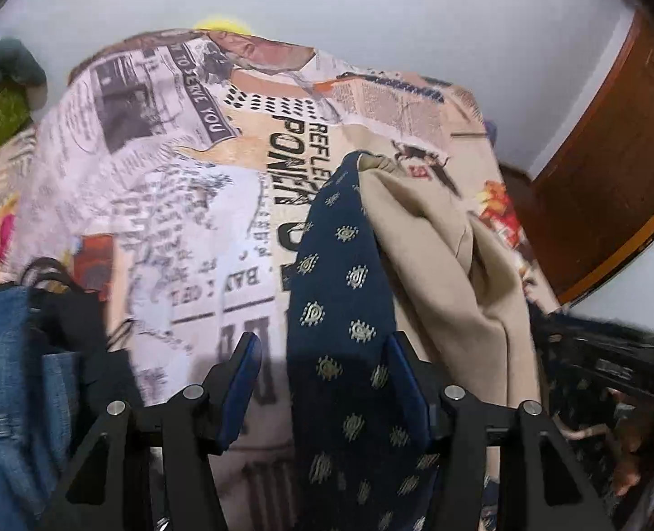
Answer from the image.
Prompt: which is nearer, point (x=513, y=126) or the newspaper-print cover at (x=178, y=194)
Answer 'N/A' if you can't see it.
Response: The newspaper-print cover at (x=178, y=194) is the nearer one.

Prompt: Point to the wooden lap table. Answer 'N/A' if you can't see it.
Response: N/A

